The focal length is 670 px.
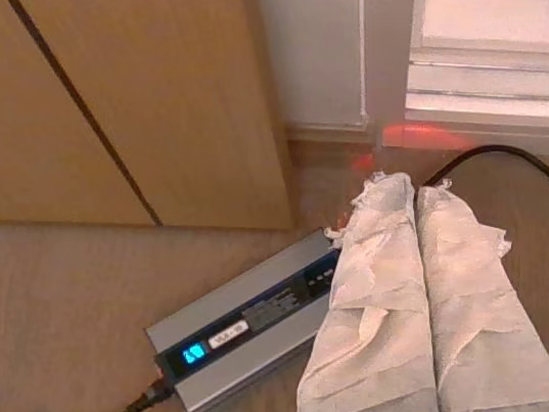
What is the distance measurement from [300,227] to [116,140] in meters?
0.260

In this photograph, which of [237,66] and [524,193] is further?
[524,193]

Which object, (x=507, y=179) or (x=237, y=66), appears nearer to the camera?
(x=237, y=66)

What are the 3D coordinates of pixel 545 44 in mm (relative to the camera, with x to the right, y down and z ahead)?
(331, -198, 788)

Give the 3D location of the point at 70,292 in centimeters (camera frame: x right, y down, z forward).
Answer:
(-23.7, 10.2, 79.9)

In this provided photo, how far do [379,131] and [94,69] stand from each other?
37.5 centimetres

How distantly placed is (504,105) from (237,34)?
15.97 inches

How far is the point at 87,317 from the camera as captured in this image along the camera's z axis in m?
0.783

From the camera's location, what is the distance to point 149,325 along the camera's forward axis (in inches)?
30.34

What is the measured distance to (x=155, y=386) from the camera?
2.272 ft

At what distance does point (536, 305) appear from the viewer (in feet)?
2.377

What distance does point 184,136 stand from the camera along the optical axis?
2.044 ft

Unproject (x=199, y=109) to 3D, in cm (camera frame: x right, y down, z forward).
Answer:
(-6.3, -8.3, 58.4)

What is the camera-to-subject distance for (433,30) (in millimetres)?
814

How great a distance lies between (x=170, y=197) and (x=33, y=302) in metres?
0.216

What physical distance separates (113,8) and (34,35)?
0.076 meters

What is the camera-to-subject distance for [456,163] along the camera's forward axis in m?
0.807

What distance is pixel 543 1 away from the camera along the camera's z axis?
81.5 centimetres

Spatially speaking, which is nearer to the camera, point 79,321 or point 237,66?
point 237,66

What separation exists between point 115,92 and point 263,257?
293 mm

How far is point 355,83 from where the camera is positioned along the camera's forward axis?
0.729 metres
